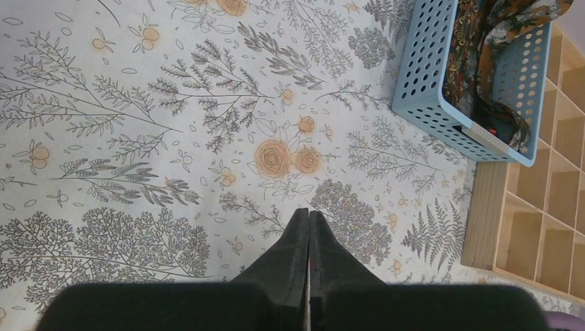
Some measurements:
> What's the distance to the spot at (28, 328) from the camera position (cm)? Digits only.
26.5
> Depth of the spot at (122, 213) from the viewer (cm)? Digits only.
29.8
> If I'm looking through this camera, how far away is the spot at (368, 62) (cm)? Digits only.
43.7
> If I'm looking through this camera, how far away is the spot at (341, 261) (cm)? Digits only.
8.9
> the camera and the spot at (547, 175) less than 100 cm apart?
Yep.
